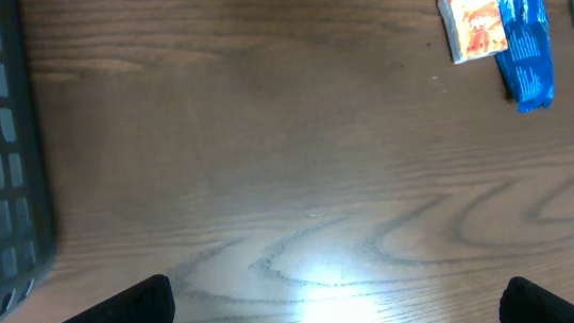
Quick one: lateral offset from the jaws to the blue packet?
A. 196mm to the right
B. 196mm to the left
Answer:
A
In gripper-forward terms, how far away is the blue packet from the tips?
A. 136mm
B. 298mm
C. 652mm
Answer:
B
